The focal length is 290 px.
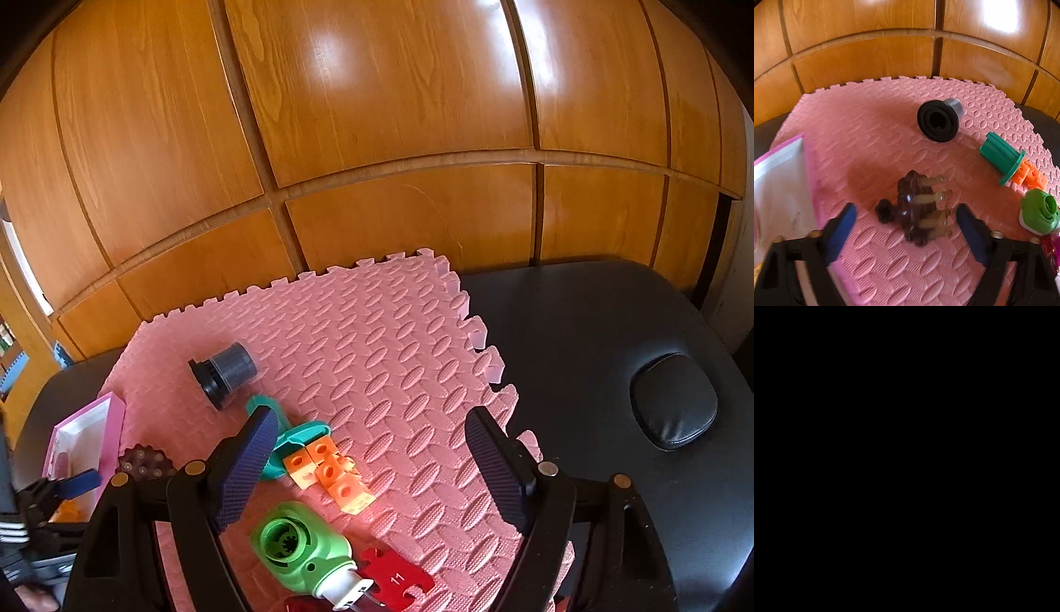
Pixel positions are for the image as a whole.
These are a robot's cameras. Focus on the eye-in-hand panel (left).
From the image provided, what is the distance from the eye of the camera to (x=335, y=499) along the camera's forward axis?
16.0 centimetres

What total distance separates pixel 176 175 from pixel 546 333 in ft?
1.751

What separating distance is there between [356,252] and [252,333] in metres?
0.191

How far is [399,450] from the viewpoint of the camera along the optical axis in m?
0.201

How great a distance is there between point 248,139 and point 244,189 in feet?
0.239

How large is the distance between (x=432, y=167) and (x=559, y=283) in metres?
0.239

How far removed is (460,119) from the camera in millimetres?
296

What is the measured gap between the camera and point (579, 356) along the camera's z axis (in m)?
0.249

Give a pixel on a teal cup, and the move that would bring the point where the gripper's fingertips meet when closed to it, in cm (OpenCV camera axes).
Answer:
[293,437], offset (-5.6, 4.1, 6.0)

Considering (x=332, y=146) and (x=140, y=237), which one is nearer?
(x=332, y=146)

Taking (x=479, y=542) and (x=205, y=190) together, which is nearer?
(x=479, y=542)

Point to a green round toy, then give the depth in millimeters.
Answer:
(296, 552), 119 millimeters

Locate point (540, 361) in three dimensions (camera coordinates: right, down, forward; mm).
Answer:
(170, 33, 253)

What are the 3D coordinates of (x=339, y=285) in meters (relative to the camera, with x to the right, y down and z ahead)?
(-0.043, -0.059, 0.387)

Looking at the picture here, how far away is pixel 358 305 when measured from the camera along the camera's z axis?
13.61 inches

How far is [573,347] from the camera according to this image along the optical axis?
0.259 metres

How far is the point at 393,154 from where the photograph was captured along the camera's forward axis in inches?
12.93

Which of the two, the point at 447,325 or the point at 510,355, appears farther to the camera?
the point at 447,325

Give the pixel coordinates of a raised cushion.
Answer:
(673, 405)

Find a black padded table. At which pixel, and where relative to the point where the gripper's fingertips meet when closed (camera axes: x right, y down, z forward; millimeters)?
(613, 339), offset (284, -24, 124)

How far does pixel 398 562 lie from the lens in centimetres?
12.5
